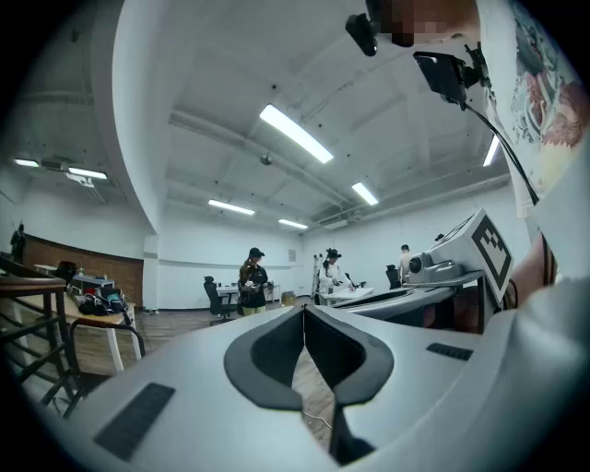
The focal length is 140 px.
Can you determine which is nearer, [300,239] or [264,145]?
[264,145]

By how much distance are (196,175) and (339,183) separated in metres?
4.021

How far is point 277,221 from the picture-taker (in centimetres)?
589.7

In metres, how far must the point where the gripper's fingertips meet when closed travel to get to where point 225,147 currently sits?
3.386

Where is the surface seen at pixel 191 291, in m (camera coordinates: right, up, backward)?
(-3.432, -1.807, -3.633)

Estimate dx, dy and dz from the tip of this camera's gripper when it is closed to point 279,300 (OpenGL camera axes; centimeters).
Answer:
(-85.4, -280.8, -560.3)

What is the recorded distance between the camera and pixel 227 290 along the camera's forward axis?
3.893 meters

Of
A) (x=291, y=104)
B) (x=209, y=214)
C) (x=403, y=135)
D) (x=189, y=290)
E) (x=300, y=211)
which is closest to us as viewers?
(x=291, y=104)

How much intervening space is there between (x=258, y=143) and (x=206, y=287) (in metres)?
3.304

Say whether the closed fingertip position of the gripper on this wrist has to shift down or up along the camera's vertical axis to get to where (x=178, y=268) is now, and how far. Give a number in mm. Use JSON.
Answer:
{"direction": "down", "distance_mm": 999}

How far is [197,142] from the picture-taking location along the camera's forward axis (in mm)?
2166

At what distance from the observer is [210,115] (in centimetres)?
175.5

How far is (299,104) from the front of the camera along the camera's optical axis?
1.492m

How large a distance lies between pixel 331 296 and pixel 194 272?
422.2 centimetres

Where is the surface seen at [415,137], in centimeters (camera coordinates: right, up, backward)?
(266.7, 224.4, -227.5)

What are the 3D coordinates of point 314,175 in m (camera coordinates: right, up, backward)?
(0.420, 1.620, -3.633)

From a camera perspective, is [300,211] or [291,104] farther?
[300,211]

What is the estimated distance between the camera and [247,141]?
2.278 m

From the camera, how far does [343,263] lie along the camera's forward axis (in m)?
5.308

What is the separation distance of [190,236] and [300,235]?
16.051 feet

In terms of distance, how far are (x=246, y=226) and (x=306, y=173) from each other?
128.20 inches

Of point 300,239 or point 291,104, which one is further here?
point 300,239

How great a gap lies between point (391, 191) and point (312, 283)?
15.957 feet

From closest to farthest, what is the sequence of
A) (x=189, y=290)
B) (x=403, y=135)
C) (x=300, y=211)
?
(x=403, y=135) → (x=189, y=290) → (x=300, y=211)

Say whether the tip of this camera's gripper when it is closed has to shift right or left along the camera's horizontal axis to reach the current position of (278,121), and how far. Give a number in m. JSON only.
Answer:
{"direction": "left", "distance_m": 0.255}

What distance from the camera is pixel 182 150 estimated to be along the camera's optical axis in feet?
7.318

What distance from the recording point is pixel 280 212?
15.810 feet
